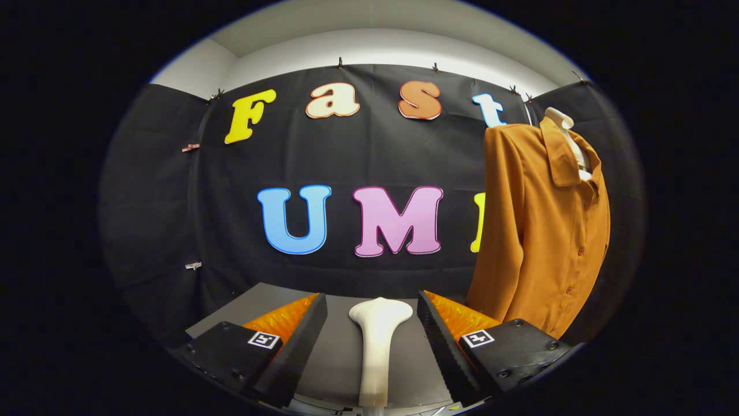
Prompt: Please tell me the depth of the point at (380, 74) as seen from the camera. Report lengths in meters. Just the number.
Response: 0.687

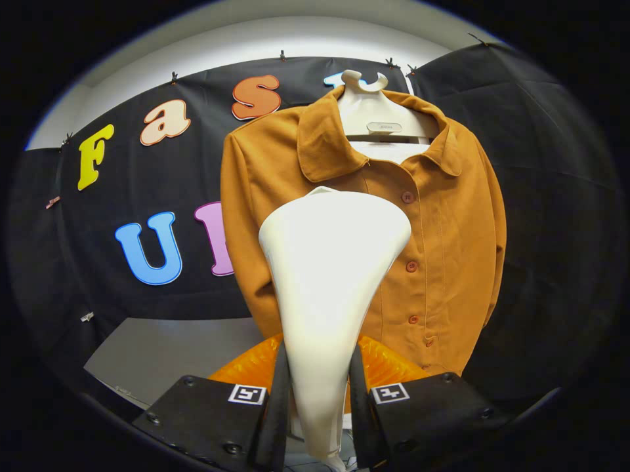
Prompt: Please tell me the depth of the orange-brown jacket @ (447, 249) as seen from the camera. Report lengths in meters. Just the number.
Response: 0.258

